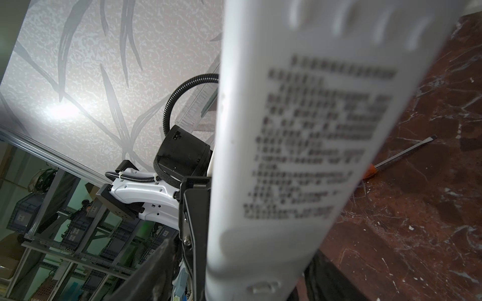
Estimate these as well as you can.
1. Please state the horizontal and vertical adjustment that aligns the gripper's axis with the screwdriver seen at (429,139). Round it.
35cm to the right and 3cm down
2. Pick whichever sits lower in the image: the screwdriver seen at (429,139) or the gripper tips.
the gripper tips
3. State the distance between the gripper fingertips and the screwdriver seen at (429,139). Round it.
41cm
